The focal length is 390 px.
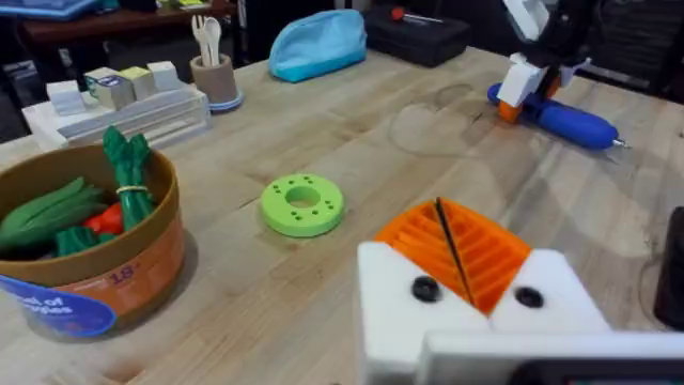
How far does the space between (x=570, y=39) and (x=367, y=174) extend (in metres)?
0.327

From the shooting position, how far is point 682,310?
339 millimetres

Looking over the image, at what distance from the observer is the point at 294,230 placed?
38.8 cm

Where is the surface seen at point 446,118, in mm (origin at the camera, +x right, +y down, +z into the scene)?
(172, -125, 625)

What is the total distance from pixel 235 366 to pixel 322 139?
33.8 cm

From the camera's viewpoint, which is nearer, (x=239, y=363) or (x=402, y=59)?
(x=239, y=363)

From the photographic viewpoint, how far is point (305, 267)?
367 mm

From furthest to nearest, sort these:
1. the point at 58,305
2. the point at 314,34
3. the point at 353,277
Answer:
the point at 314,34, the point at 353,277, the point at 58,305

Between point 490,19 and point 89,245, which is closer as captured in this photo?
point 89,245

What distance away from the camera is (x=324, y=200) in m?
0.415

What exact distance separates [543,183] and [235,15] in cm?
268.4

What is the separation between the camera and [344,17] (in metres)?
0.736

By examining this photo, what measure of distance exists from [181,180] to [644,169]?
0.615 metres

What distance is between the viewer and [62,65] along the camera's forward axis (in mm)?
2191

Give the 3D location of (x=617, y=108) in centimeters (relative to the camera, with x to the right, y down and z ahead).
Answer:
(49.6, -15.6, 69.3)

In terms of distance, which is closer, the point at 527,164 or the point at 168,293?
the point at 168,293

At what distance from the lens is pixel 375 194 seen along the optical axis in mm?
460

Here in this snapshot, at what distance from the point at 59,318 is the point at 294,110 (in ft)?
1.401

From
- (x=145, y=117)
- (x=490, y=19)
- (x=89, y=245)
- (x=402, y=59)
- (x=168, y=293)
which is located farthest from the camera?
(x=490, y=19)

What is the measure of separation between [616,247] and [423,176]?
0.717ft

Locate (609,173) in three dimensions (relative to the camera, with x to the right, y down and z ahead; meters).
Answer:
(0.366, -0.031, 0.525)

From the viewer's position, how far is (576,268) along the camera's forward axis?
388 mm

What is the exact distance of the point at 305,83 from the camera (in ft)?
2.290
